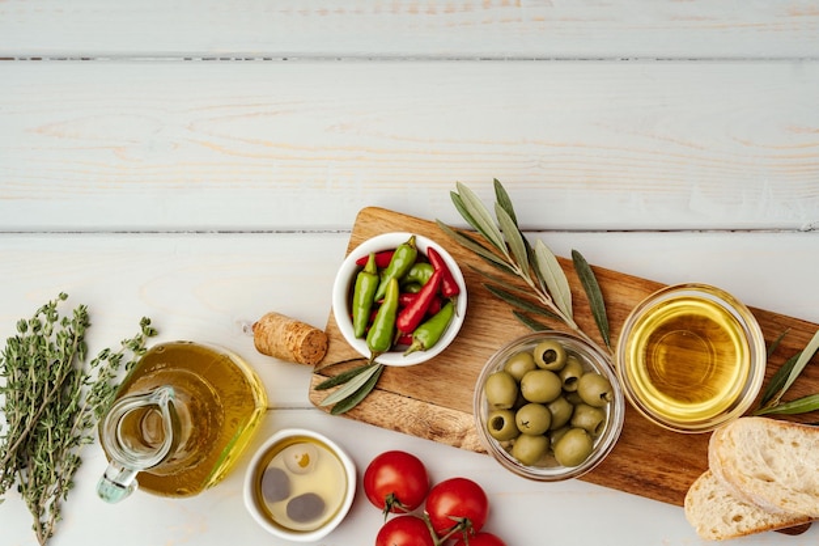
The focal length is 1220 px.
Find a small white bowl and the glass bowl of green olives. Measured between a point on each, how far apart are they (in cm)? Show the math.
Small white bowl: pixel (349, 282), depth ~ 74.9 cm
Glass bowl of green olives: pixel (548, 406), depth ~ 70.8 cm
Offset across the image ~ 13.8 cm
Depth offset = 74.9 - 70.8 = 4.1 cm
Total distance = sqrt(offset across the image**2 + depth offset**2) = sqrt(13.8**2 + 4.1**2) = 14.4 cm
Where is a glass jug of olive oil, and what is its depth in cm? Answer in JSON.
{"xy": [179, 420], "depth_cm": 71.2}
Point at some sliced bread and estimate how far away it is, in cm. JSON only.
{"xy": [729, 512], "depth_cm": 74.7}
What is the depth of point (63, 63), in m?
0.804
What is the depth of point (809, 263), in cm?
78.6
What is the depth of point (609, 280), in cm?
75.9
